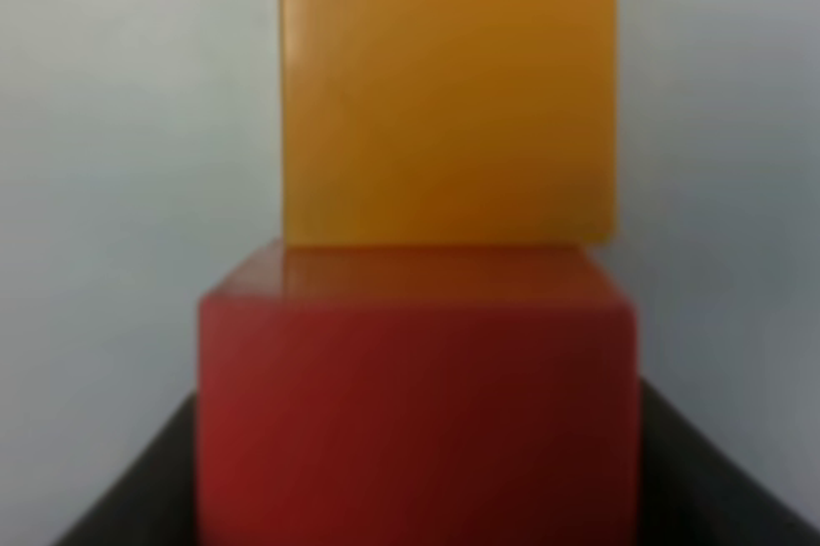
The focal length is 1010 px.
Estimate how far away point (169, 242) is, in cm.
15.5
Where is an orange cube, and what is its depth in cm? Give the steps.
Location: (449, 37)
Opposite edges: (283, 79), (613, 77)
Size in the image = √((613 − 283)² + (79 − 77)²) = 330 px
Real size ≈ 3.9 cm
Depth = focal length × real size / size in the image = 1010 × 3.9 / 330 = 11.9 cm
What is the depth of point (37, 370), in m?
0.155
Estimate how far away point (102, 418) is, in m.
0.156
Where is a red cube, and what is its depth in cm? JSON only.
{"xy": [420, 411], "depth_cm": 8.8}
